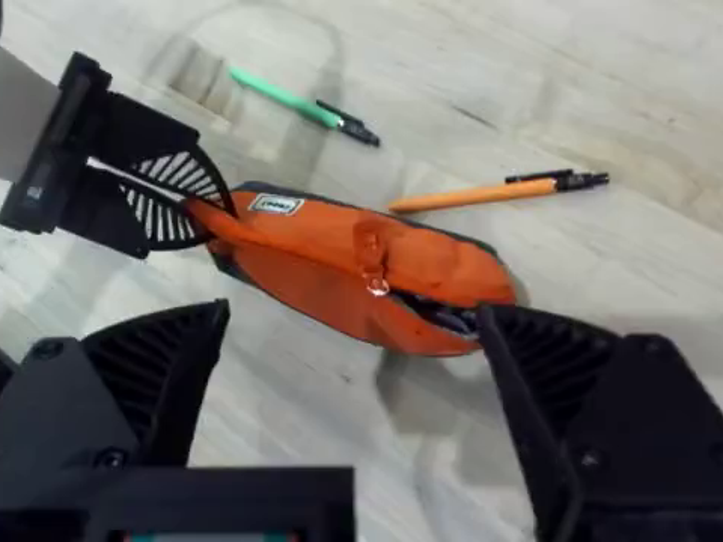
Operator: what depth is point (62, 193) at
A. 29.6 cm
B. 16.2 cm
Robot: A
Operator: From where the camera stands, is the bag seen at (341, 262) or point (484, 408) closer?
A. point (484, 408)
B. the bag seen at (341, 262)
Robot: B
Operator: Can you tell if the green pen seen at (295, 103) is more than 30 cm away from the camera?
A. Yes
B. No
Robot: A
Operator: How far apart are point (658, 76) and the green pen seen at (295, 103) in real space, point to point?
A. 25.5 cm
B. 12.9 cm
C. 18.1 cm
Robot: A
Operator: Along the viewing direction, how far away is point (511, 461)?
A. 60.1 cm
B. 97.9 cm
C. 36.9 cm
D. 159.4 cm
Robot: C
